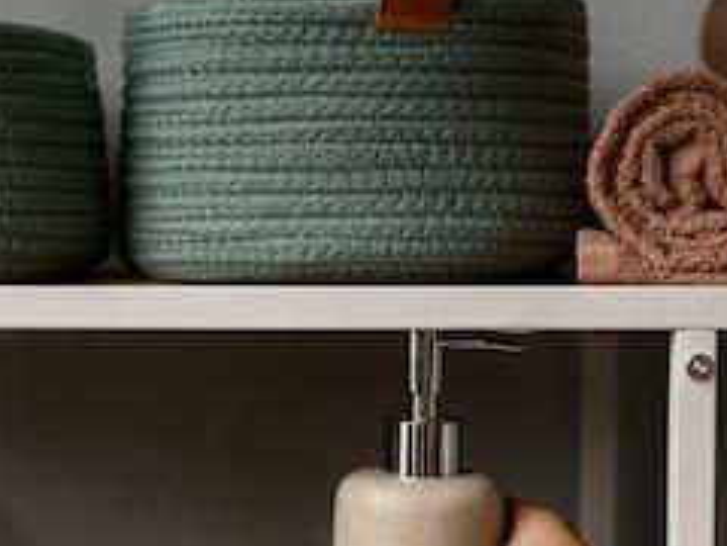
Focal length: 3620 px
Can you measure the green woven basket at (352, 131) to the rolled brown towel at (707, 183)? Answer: 0.15 m
